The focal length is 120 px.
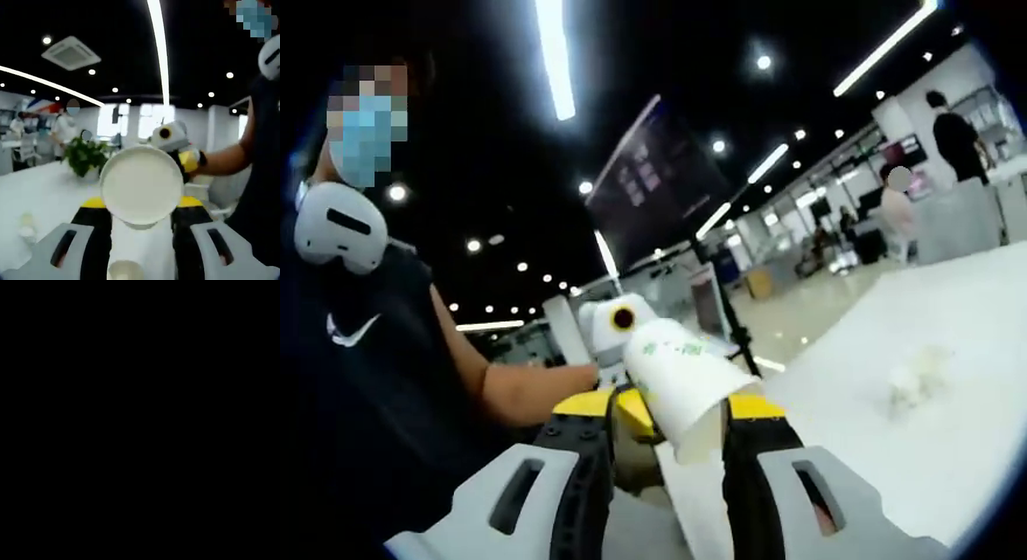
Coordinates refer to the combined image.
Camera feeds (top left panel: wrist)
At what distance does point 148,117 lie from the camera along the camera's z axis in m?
5.606

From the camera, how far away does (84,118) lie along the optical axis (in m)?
5.990

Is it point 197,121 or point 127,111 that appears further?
point 127,111

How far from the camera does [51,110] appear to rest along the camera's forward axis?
4471 mm

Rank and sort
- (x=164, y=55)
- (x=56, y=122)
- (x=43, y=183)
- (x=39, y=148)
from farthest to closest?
(x=39, y=148) → (x=164, y=55) → (x=56, y=122) → (x=43, y=183)

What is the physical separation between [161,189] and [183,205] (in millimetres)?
25

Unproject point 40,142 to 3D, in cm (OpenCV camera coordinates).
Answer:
(-233.2, 2.9, 223.2)

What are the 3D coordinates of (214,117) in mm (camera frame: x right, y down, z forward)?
(2990, -941, 4307)

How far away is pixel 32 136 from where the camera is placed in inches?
80.14

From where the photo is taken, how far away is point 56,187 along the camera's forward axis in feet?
2.014

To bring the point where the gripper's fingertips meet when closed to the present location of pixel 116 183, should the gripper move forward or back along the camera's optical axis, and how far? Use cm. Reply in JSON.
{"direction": "back", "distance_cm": 4.2}

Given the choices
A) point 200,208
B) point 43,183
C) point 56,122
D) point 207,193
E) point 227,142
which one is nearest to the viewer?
point 200,208

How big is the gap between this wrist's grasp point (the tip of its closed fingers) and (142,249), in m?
0.339

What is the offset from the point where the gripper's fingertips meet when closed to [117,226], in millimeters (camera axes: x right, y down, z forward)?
(-81, 284, 273)

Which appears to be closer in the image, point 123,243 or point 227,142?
point 123,243

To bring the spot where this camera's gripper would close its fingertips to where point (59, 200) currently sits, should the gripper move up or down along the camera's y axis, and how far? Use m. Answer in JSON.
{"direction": "down", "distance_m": 0.256}

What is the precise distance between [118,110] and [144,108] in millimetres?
3668

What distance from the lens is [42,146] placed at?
7.317 feet

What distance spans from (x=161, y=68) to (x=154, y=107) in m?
3.238

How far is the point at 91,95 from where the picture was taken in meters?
5.017

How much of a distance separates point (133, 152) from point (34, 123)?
5.602 meters

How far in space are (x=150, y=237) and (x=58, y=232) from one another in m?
0.430

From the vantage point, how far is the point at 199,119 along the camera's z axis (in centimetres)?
503.4

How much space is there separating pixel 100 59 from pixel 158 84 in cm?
255.2

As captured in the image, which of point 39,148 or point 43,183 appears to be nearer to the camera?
point 43,183

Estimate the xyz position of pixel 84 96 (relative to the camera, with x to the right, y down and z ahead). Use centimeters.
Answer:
(-222.2, -180.2, 447.3)

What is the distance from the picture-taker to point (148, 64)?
9.191ft
